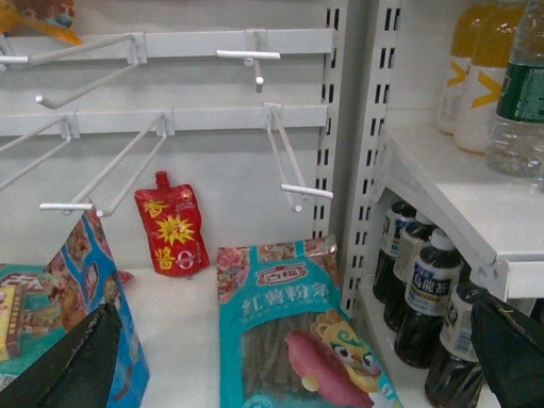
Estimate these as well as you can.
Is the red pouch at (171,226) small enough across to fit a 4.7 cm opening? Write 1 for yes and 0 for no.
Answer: 0
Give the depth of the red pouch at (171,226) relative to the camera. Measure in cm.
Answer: 69.3 cm
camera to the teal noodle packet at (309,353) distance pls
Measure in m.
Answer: 0.509 m
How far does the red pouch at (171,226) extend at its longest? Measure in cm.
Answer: 17.9 cm
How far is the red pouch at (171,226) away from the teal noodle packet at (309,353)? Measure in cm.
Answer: 30.9 cm
